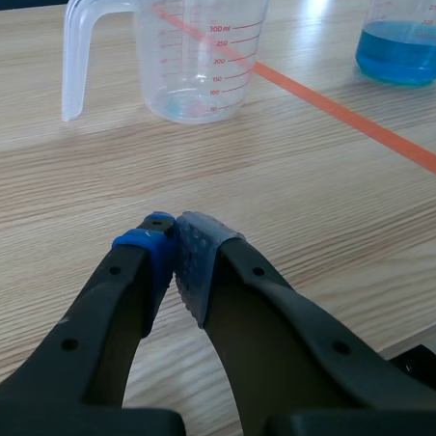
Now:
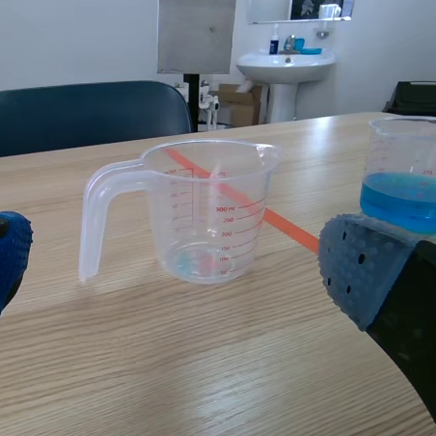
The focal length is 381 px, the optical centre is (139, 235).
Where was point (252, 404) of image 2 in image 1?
[238, 218]
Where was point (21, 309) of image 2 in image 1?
[4, 147]
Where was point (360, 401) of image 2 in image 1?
[339, 215]
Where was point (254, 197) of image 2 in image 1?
[250, 17]
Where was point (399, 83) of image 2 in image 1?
out of view
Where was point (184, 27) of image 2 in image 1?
out of view
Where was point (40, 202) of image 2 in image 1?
[14, 55]
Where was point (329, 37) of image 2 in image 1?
out of view
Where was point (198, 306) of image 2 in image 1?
[186, 143]
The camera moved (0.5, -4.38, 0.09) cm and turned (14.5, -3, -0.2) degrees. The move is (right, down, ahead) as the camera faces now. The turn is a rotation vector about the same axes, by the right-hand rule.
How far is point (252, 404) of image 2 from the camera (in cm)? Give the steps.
Match in image 1: (238, 218)
Lens distortion: small
Corrected for the turn = (238, 218) rotated by (-14.5, 3, 0.2) degrees = (262, 317)
Shift in y = 317 - 404 = -87 px
Pixels from centre = 317 - 235 = 82 px
Depth = (focal length × move down - pixels from centre × move ahead) / shift = (381 × (-4.38) - 82 × 0.09) / (-87) = (-1668.78 - 7.38) / (-87) = -1676.16 / (-87) = 19.3 cm
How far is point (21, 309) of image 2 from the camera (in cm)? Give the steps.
Match in image 1: (4, 147)
Lens distortion: small
Corrected for the turn = (4, 147) rotated by (-14.5, 3, 0.2) degrees = (29, 245)
Shift in y = 245 - 309 = -64 px
Pixels from centre = 245 - 235 = 10 px
Depth = (focal length × move down - pixels from centre × move ahead) / shift = (381 × (-4.38) - 10 × 0.09) / (-64) = (-1668.78 - 0.9) / (-64) = -1669.68 / (-64) = 26.1 cm
